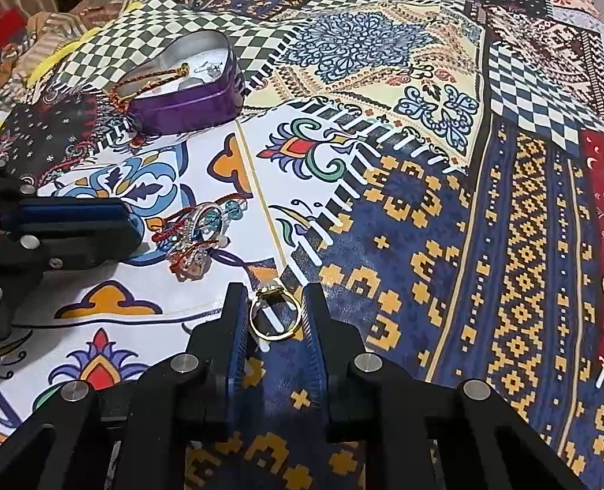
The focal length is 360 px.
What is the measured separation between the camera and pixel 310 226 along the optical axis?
151mm

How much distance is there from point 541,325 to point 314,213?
12.0cm

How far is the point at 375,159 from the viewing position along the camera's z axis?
0.176 m

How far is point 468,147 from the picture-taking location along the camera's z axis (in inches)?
7.77

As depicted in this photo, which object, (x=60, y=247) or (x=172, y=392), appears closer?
(x=172, y=392)

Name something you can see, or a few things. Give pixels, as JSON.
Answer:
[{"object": "gold ring", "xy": [276, 315]}]

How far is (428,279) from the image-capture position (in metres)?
0.144

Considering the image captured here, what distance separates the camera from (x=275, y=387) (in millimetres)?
112

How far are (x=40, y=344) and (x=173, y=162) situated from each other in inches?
4.43

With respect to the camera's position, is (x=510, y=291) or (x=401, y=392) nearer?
(x=401, y=392)

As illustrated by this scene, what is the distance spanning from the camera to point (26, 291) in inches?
3.70

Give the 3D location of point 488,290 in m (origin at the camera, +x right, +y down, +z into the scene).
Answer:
(0.086, 0.022, 0.148)

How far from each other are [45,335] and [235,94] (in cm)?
19.2

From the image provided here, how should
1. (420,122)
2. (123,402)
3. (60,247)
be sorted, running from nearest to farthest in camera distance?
(123,402) < (60,247) < (420,122)

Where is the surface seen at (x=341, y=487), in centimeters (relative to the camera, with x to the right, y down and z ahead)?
(1.4, 7.7, 9.3)

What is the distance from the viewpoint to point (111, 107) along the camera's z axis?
27.0 centimetres

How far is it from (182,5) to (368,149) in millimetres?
374

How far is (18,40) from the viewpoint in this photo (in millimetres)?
680
